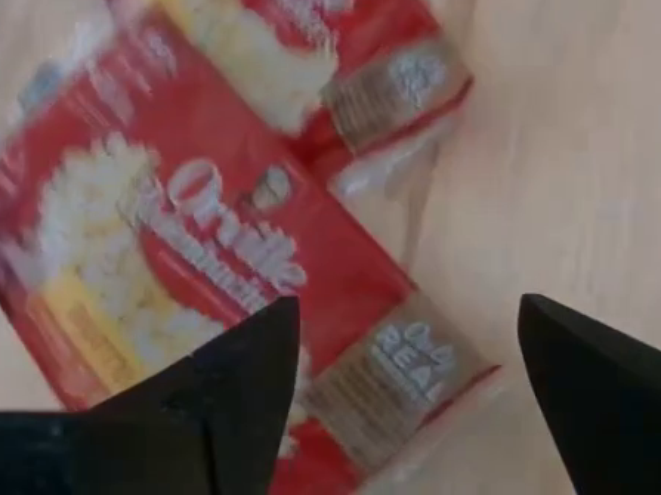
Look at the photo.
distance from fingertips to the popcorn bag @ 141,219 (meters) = 0.089
